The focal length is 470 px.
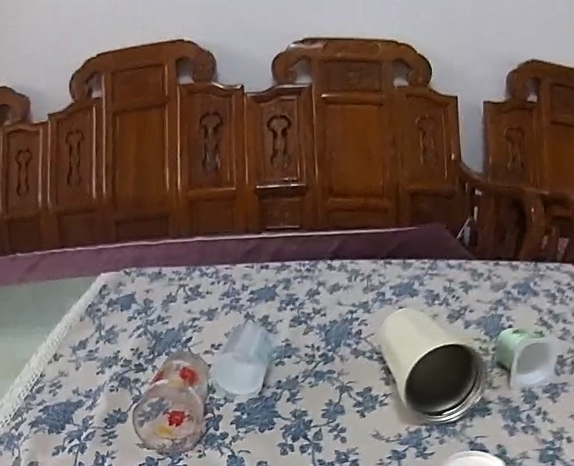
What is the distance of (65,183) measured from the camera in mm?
1551

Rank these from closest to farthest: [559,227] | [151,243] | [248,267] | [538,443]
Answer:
[538,443] < [248,267] < [559,227] < [151,243]

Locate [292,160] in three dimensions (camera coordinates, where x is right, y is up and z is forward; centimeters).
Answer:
(1.8, 23.9, 153.7)

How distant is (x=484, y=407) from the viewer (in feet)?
1.50

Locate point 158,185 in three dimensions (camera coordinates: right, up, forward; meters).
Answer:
(-0.422, 0.170, 1.543)

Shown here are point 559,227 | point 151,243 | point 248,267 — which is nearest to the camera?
point 248,267

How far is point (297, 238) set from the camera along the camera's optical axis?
4.667 feet

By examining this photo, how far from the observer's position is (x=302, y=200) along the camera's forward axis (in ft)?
5.02

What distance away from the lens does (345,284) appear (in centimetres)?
79.6

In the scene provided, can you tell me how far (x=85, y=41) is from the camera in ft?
5.00

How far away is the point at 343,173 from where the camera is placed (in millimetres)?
1533

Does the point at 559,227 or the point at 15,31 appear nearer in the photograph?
the point at 559,227

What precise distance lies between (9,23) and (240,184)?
116.2 cm

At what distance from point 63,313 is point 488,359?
2.181 ft

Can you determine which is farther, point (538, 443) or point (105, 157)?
point (105, 157)

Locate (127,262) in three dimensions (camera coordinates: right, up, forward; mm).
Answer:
(-457, -70, 1308)

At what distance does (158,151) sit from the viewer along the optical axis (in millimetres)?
1544

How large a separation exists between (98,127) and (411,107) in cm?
105.2

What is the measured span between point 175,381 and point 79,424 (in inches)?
5.37

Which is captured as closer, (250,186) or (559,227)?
(559,227)

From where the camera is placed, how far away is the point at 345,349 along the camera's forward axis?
58.4 centimetres

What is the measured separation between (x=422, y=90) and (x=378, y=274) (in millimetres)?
934

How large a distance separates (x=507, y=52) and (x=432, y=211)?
68.8cm
